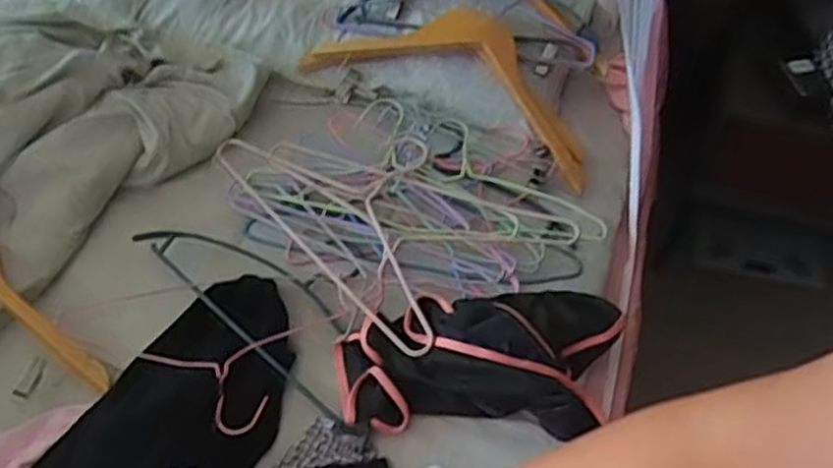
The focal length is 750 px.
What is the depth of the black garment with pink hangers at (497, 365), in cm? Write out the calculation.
Edge pixels: (335, 347), (597, 359)
Actual size: about 29.1 cm
Apparent size = sqrt((597 - 335)^2 + (359 - 347)^2) = 262 px
Distance = focal length * actual size / apparent size = 750 * 29.1 / 262 = 83.3 cm
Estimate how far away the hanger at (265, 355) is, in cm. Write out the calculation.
Edge pixels: (144, 232), (363, 433)
Actual size: about 35.9 cm
Apparent size = sqrt((363 - 144)^2 + (433 - 232)^2) = 297 px
Distance = focal length * actual size / apparent size = 750 * 35.9 / 297 = 90.7 cm
